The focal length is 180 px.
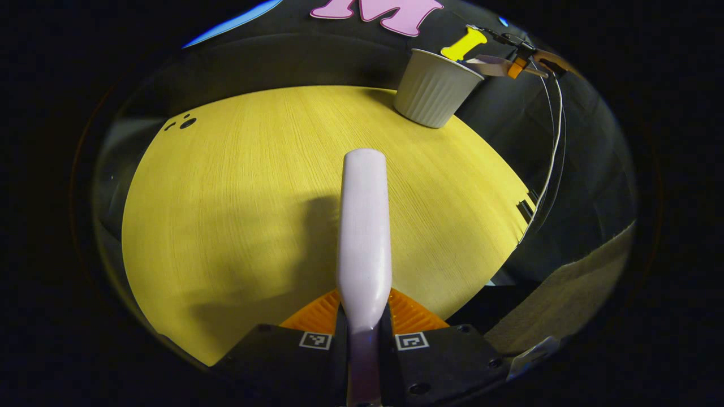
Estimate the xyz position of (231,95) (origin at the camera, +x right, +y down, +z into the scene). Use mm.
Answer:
(-386, -376, 330)

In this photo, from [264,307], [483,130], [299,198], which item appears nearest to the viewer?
[264,307]

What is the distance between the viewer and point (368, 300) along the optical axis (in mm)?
98

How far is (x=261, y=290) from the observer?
6.45 inches

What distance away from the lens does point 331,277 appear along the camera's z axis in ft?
0.638

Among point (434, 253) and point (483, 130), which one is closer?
point (434, 253)

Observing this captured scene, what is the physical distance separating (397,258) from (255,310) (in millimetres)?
196

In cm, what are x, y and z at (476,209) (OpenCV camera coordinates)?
(23.5, 0.6, 31.7)

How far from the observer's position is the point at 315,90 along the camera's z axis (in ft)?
1.391

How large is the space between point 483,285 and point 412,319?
0.237m

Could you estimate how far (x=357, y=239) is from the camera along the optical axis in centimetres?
11.6

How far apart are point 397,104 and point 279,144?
0.359 meters

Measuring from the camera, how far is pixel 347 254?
11.2 cm

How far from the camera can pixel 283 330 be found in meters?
0.066

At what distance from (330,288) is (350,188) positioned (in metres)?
0.136

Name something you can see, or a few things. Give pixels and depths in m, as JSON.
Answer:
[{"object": "broom", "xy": [365, 226], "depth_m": 0.121}, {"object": "yellow desktop", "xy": [237, 186], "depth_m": 0.222}]

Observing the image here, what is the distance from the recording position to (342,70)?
410mm

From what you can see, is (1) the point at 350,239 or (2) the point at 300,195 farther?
(2) the point at 300,195
